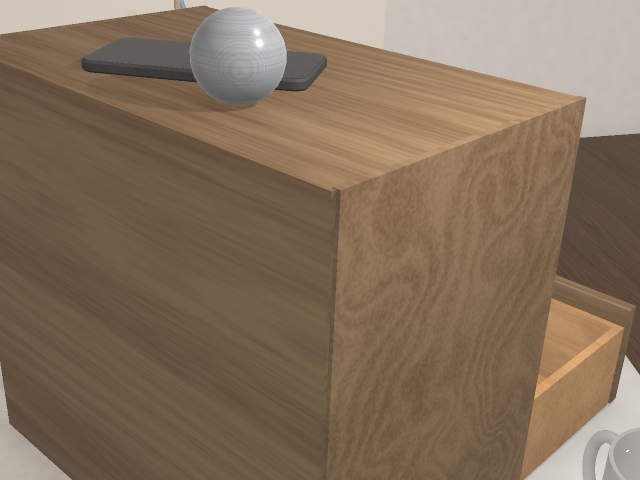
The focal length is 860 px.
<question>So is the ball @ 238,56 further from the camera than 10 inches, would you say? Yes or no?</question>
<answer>Yes</answer>
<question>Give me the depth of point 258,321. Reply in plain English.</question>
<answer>The range from the camera to point 258,321 is 18.6 inches.</answer>
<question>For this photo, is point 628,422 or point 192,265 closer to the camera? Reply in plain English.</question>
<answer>Of point 192,265 and point 628,422, the one nearer the lens is point 192,265.</answer>
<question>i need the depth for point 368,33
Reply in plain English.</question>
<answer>The distance between the lens and point 368,33 is 63.4 inches.</answer>
